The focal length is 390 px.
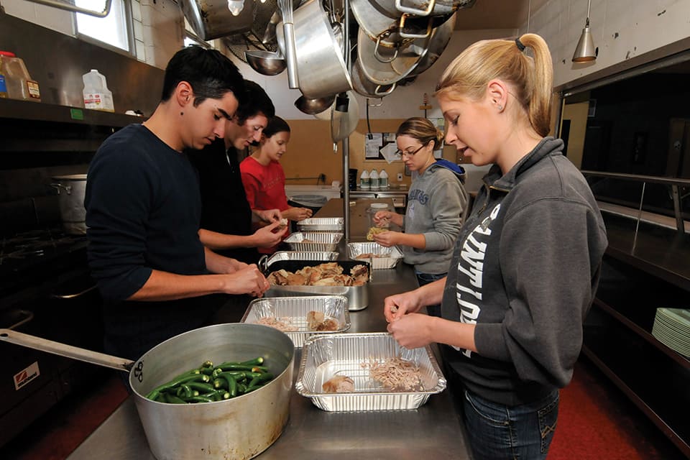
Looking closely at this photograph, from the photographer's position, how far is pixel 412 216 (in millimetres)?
2193

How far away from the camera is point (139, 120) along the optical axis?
3.08 metres

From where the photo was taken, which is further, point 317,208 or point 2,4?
point 317,208

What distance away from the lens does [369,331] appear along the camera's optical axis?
4.50 feet

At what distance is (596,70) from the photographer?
3.60 m

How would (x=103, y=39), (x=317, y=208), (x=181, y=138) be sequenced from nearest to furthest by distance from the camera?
(x=181, y=138) → (x=103, y=39) → (x=317, y=208)

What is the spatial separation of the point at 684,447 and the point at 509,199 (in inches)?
77.6

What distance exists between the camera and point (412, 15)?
134cm

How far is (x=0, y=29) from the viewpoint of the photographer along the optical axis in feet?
7.36

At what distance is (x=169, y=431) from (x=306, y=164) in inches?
226

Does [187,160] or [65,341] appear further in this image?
[65,341]

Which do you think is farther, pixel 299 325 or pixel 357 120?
pixel 357 120

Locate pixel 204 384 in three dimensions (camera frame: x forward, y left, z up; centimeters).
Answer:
(94, 34, -37)

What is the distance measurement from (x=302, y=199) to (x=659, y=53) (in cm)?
409

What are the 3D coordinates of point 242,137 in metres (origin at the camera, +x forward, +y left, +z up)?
(2.22, 0.59, 0.53)

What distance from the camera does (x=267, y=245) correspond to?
2.05 meters

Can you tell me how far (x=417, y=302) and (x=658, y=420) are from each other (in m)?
1.81

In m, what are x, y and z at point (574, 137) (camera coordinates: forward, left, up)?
(4.25, -2.52, 1.01)

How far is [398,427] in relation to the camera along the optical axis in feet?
3.00

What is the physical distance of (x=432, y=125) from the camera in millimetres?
2246

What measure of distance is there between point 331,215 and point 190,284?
2419 millimetres

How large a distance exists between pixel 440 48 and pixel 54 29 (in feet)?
8.80

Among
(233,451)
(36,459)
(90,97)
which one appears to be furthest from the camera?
(90,97)
